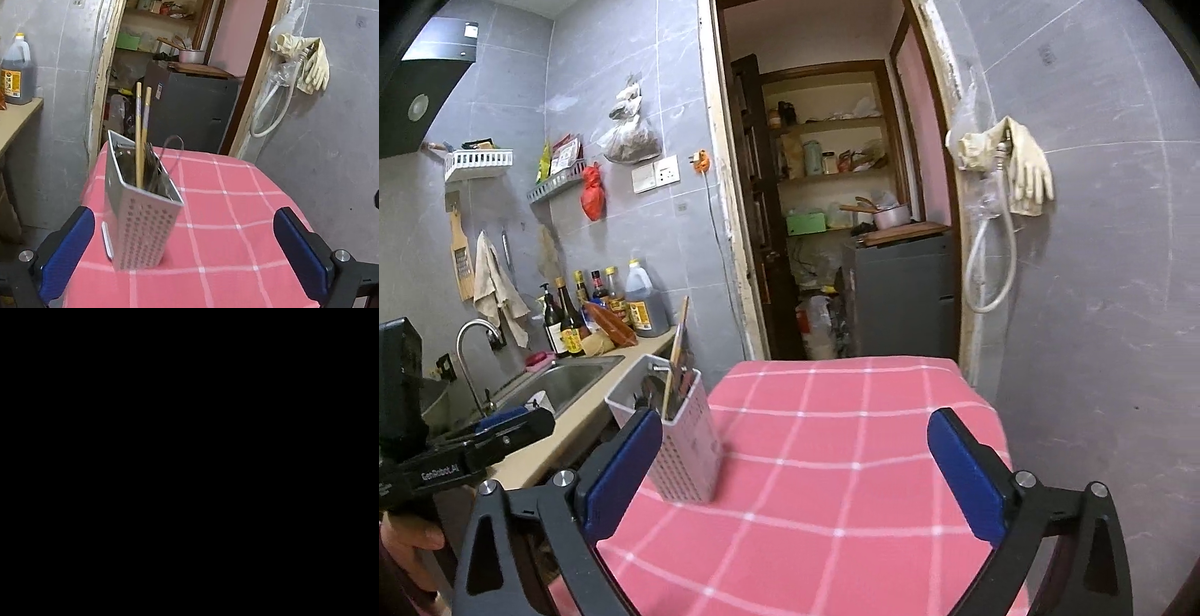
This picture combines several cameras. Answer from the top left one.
> What is the distance between the camera and the surface at (131, 260) in cm?
27 cm
> Find the distance between the surface at (93, 191) and the camera. In cm, please.
40 cm
> Calculate the distance from the surface at (16, 65) to the perforated holder seen at (143, 219). In cm, please.
72 cm
